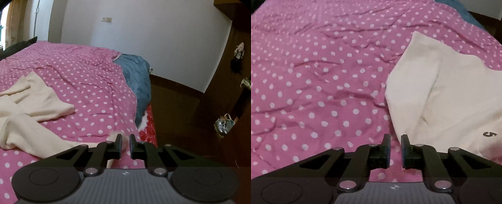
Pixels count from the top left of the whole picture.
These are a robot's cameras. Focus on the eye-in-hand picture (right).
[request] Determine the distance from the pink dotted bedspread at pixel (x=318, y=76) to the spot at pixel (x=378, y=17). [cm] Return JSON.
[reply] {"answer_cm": 22.2}
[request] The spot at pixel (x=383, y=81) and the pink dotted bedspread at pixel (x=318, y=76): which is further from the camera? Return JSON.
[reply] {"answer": "spot at pixel (x=383, y=81)"}
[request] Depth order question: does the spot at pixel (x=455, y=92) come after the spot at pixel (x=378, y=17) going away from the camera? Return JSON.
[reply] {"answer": false}
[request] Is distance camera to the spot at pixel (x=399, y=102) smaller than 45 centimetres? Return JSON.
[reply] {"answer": true}
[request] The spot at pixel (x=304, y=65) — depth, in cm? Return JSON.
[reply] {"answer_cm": 27.8}
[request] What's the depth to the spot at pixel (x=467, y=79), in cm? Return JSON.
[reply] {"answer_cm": 29.1}
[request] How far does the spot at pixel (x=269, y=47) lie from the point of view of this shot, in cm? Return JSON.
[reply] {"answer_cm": 32.9}
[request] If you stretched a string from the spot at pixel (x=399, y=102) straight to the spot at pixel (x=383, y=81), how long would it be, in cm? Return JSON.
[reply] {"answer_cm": 7.2}
